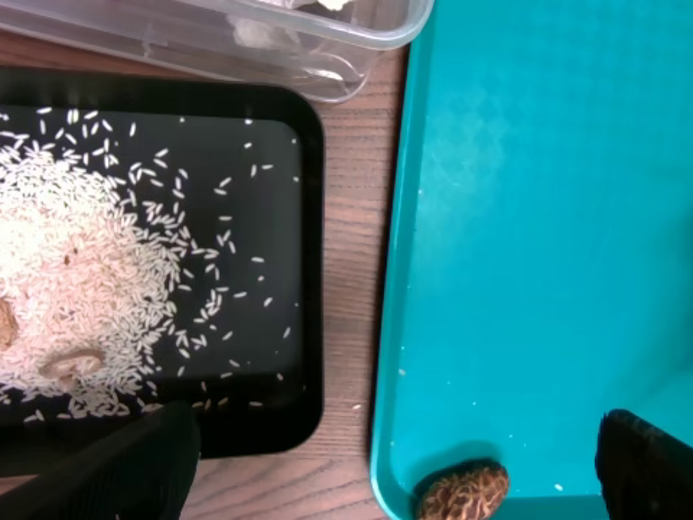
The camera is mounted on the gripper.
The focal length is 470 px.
- What forward distance along the tool axis separates the fingertips from the teal tray at [602, 109]? Reply in plain English.
- Roughly 9.7 inches.
- left/right distance from the fingertips to the teal tray at [602, 109]
Reply in plain English.
- It comes to 5.2 inches right.
- Vertical offset of the teal tray at [602, 109] w.r.t. gripper axis, gripper frame. Reply in plain English.
- Moving 1.1 inches up aligns it.
